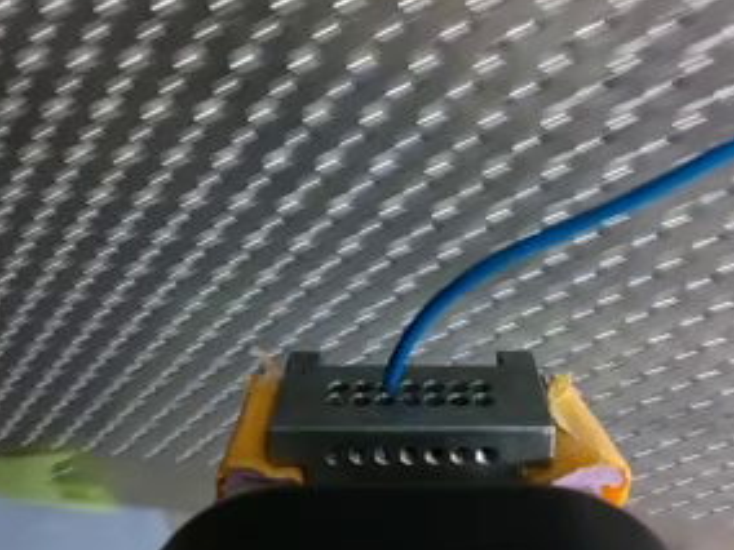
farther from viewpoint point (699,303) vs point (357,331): Point (357,331).
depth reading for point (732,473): 35.1 cm.
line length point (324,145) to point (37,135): 11.3 cm.
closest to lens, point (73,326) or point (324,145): Point (324,145).
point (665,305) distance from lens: 29.0 cm.
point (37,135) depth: 30.1 cm.
